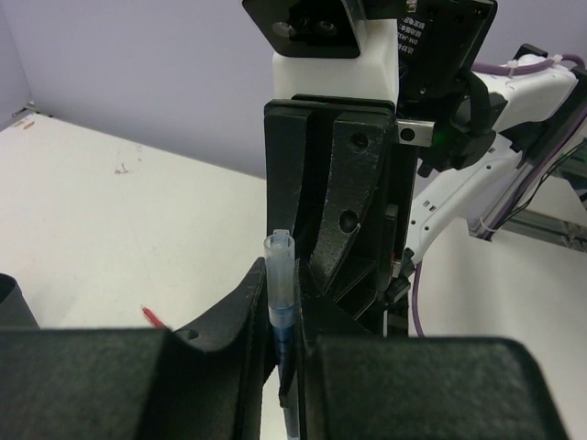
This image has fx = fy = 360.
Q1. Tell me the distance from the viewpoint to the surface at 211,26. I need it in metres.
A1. 0.625 m

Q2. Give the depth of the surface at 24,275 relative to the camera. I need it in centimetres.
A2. 49.6 cm

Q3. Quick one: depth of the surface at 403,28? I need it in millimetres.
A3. 190 mm

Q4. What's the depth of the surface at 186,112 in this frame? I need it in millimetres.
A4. 743 mm

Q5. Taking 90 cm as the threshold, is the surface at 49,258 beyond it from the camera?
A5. No

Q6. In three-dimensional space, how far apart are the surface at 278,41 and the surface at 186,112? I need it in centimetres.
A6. 65.8 cm

